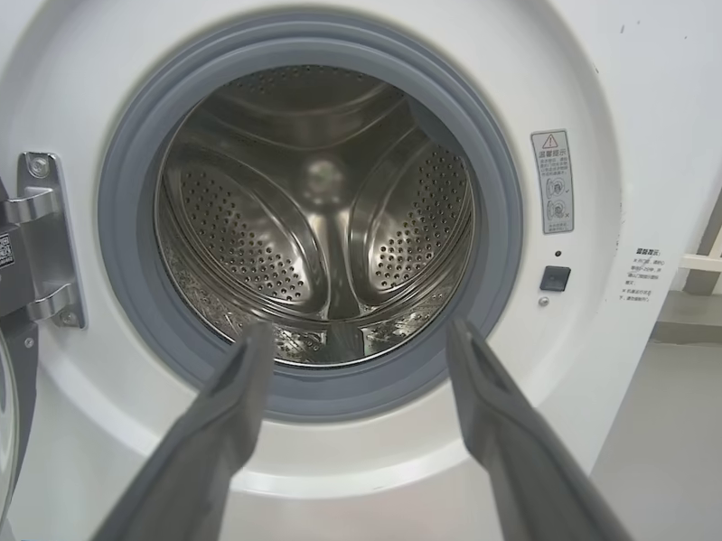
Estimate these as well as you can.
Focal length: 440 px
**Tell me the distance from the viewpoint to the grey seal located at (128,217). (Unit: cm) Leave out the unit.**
32.4

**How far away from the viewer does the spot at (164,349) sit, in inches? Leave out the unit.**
14.6

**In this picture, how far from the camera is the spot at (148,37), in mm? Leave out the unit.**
275

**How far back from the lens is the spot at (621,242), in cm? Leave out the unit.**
34.1

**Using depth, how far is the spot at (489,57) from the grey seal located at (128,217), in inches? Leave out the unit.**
11.0

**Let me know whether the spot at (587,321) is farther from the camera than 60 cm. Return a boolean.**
False

